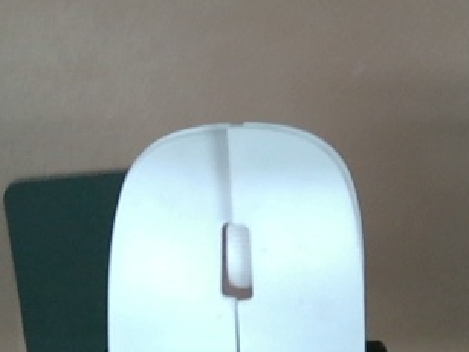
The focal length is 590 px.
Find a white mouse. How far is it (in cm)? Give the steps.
Position in the image: (239, 334)
Edges: (109, 324), (362, 324)
Size in the image = 362 - 109 = 253 px
True size: about 5.9 cm
Depth = focal length * true size / size in the image = 590 * 5.9 / 253 = 13.8 cm
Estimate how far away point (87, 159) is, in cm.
31.1
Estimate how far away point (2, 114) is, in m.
0.309
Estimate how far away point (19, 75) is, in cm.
30.7
